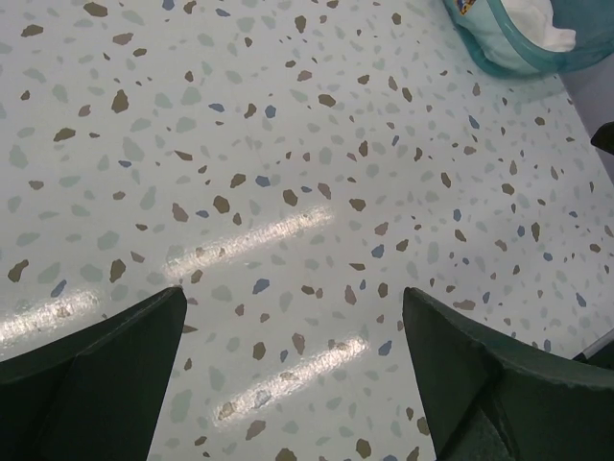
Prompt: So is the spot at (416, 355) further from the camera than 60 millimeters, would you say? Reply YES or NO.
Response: YES.

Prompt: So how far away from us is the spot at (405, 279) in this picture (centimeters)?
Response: Approximately 41.4 centimeters.

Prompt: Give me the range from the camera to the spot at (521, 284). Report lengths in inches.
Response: The depth is 18.2 inches.

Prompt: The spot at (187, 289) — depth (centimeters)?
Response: Roughly 34.1 centimeters.

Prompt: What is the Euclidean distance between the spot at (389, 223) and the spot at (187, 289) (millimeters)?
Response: Just about 226 millimeters.

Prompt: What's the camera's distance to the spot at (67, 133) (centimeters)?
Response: Its depth is about 33.7 centimeters.

